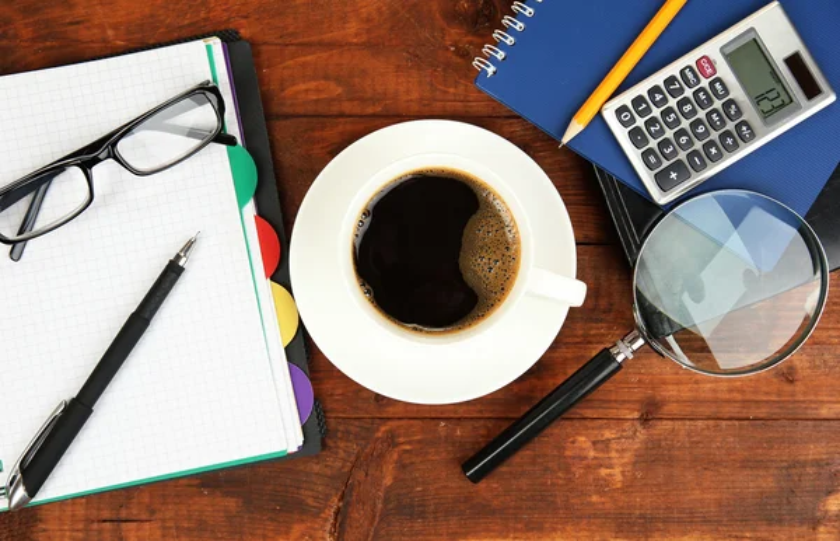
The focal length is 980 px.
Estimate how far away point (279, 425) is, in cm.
50.2
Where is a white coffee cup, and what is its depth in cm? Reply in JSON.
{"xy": [527, 259], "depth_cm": 43.9}
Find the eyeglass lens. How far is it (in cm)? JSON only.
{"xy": [170, 135], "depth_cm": 48.7}
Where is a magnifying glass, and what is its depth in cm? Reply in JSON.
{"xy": [703, 303], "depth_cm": 49.1}
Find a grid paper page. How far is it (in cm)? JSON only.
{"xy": [261, 279], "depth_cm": 49.6}
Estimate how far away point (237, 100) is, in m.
0.497
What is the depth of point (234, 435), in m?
0.501
